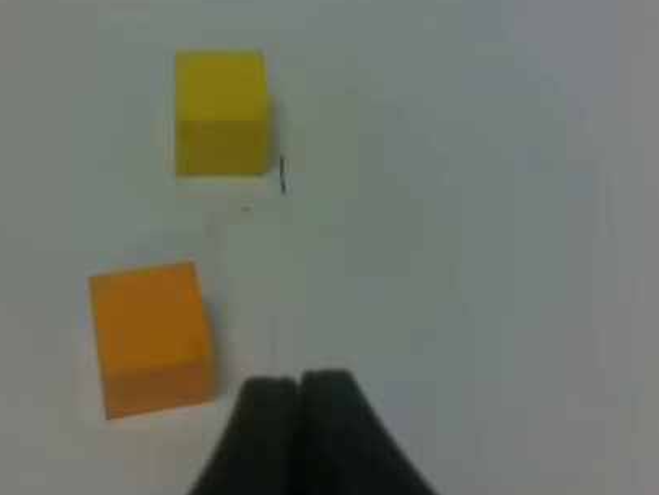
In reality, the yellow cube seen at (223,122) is 4.0 cm wide.
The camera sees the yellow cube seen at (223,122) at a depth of 42.2 cm.
